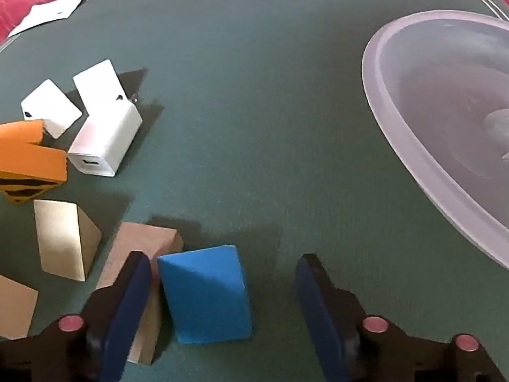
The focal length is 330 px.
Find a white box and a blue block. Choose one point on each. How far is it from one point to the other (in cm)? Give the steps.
White box: at (97, 152), depth ≈ 16.9 cm
Blue block: at (204, 283), depth ≈ 11.2 cm
Offset in the image plane ≈ 7.9 cm
Depth offset = 16.9 - 11.2 = 5.7 cm
Distance = √(offset in the image plane² + depth offset²) = √(7.9² + 5.7²) = 9.7 cm
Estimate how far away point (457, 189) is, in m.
0.095
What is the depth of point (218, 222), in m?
0.151
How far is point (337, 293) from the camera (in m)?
0.088
